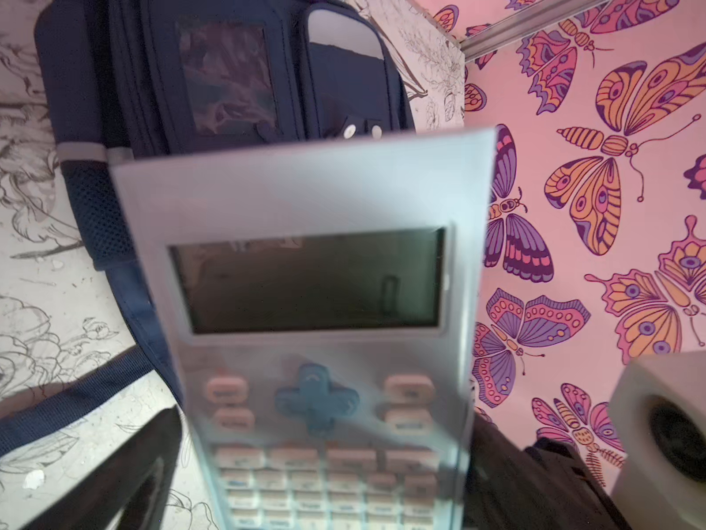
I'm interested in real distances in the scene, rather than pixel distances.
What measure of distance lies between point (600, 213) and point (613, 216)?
0.67 inches

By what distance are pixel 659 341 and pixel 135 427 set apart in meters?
0.768

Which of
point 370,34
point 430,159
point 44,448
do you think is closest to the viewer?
point 430,159

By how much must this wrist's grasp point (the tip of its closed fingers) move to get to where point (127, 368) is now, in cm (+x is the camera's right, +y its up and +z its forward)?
(-17.2, -3.0, 13.0)

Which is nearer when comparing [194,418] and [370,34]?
[194,418]

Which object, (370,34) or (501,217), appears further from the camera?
(501,217)

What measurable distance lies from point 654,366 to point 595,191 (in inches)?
25.08

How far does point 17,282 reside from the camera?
175mm

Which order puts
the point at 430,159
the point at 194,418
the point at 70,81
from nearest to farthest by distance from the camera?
the point at 430,159
the point at 194,418
the point at 70,81

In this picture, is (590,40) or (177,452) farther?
(590,40)

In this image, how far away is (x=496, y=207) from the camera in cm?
71.2

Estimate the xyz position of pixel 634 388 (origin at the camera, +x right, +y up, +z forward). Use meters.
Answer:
(0.084, -0.035, 0.102)

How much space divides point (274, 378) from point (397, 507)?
52 mm

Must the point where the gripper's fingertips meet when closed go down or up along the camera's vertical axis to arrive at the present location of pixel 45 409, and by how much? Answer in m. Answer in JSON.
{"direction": "down", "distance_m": 0.044}

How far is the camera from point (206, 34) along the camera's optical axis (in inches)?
8.32

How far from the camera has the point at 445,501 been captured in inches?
3.41

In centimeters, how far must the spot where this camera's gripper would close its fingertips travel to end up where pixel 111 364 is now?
22.0

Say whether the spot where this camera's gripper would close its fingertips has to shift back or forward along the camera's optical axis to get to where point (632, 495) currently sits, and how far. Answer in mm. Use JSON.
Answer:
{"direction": "forward", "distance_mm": 28}

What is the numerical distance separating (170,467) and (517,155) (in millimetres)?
769

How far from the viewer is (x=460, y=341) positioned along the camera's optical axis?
0.067 m

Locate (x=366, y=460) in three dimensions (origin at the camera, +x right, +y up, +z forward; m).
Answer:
(0.003, -0.048, 0.080)

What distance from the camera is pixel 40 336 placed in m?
0.185

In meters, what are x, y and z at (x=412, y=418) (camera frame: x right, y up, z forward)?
(0.014, -0.035, 0.075)

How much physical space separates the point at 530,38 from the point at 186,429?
0.861 meters

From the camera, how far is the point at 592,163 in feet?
1.974

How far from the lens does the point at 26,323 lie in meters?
0.180

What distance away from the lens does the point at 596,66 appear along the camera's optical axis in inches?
23.11
